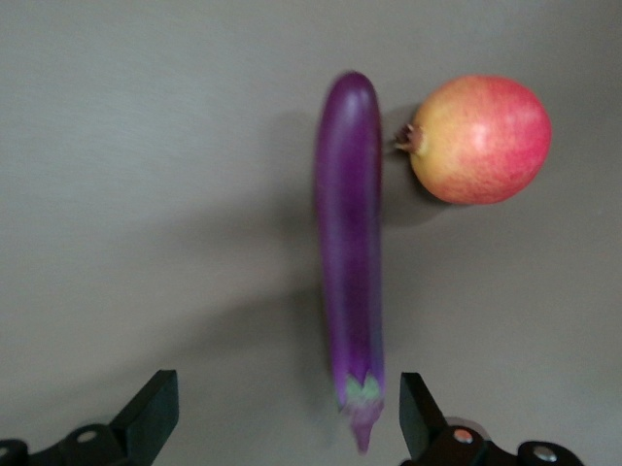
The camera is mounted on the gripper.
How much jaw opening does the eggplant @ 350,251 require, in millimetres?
37
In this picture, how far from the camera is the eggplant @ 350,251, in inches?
8.8
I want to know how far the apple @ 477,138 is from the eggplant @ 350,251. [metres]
0.094
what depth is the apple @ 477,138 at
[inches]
8.0
